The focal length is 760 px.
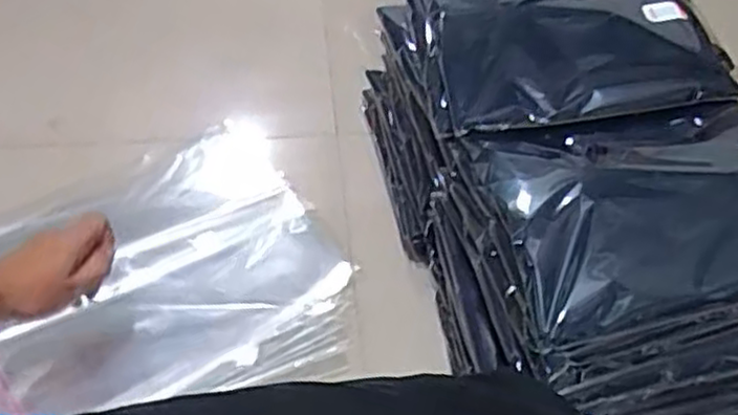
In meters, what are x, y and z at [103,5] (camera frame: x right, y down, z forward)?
(-0.411, -0.314, 1.225)

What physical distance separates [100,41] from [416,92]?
570mm

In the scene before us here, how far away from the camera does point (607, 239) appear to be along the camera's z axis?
661 millimetres

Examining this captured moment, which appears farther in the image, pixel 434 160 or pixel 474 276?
pixel 434 160

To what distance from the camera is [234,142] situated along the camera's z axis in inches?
40.18

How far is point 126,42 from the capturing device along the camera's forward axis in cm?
122.0

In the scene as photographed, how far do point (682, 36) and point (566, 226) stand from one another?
0.30 m

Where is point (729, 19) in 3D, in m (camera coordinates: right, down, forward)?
(0.669, -0.350, 1.358)

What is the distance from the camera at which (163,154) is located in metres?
1.02

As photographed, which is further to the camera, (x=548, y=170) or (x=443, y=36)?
(x=443, y=36)

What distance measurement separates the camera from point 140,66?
3.983ft

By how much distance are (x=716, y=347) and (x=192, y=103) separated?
856 mm

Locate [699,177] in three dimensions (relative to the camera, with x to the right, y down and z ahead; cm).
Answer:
(31.0, -2.8, 68.5)

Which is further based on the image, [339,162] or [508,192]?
[339,162]

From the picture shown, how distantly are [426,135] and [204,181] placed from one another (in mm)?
328

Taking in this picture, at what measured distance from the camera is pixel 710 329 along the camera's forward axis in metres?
0.65

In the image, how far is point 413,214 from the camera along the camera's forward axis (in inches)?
35.17

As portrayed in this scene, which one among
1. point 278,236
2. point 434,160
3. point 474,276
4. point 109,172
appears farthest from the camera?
point 109,172

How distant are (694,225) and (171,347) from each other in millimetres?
554

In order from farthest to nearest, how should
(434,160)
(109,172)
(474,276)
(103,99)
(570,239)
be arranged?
(103,99) → (109,172) → (434,160) → (474,276) → (570,239)

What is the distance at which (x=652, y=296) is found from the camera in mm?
630

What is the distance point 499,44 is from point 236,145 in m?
0.39

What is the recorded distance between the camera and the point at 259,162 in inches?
39.71
